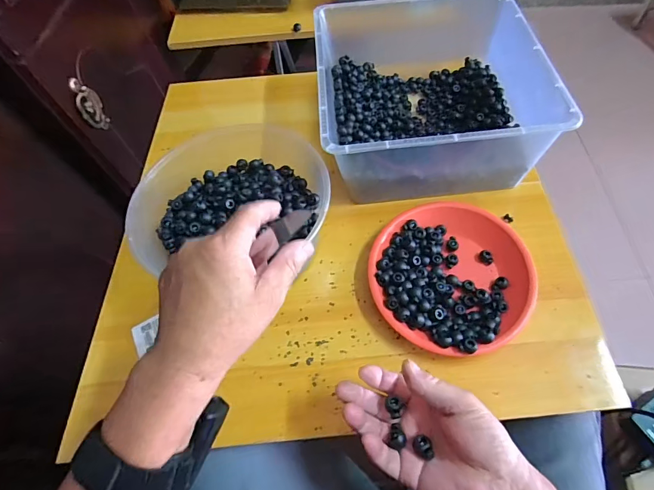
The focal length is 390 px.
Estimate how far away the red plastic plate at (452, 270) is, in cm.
48.8
